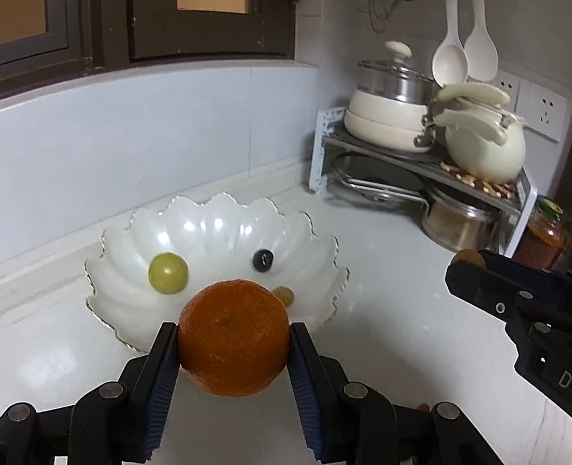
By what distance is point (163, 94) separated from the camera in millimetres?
374

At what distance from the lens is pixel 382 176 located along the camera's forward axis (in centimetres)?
67.0

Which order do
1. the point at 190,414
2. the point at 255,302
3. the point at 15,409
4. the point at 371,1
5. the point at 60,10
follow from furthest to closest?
the point at 371,1, the point at 60,10, the point at 190,414, the point at 255,302, the point at 15,409

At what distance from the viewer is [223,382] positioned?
98 millimetres

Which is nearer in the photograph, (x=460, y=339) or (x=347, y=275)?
(x=347, y=275)

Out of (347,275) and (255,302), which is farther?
(347,275)

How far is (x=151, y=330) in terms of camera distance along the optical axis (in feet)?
0.992

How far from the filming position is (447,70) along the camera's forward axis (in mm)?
463

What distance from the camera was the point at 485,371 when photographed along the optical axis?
30.8cm

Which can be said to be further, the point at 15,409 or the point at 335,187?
the point at 335,187

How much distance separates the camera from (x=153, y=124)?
1.259 ft

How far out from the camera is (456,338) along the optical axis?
353 millimetres

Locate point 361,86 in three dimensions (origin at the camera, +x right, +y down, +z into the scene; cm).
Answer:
(14.2, -25.8, 52.1)

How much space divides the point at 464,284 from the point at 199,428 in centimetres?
23.6

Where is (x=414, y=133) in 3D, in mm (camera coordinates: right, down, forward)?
(219, -164, 491)

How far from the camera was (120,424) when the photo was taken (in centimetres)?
5.9

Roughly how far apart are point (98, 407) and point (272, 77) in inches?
21.35

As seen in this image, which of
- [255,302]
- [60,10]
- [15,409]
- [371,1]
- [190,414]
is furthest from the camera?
[371,1]

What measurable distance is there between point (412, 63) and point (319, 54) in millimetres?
189

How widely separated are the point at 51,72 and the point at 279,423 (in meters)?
0.528

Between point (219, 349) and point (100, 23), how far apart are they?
45.0 cm

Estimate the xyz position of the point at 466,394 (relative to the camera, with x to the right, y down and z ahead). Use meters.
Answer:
(0.210, 0.172, 0.282)

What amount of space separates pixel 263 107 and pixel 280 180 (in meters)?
0.149
